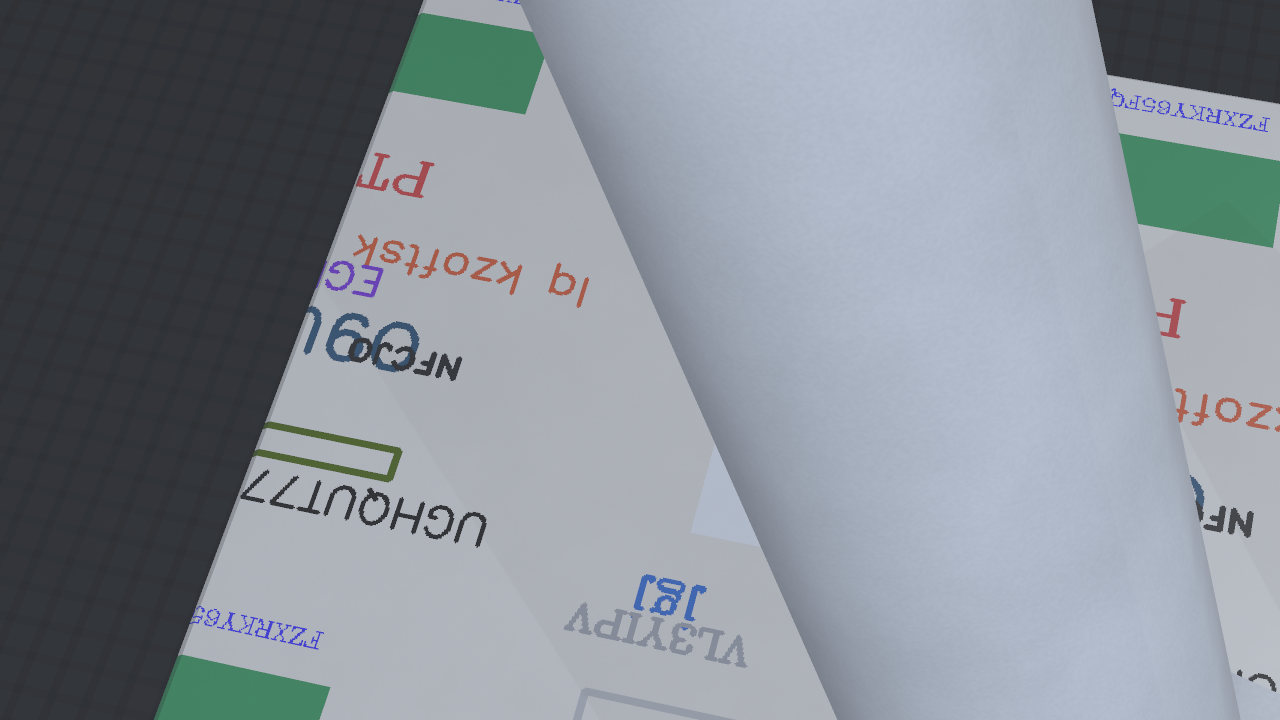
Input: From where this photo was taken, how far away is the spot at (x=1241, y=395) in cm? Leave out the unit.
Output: 86.3
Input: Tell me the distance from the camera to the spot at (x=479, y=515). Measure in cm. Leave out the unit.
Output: 85.3
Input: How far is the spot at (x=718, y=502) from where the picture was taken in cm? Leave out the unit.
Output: 85.1
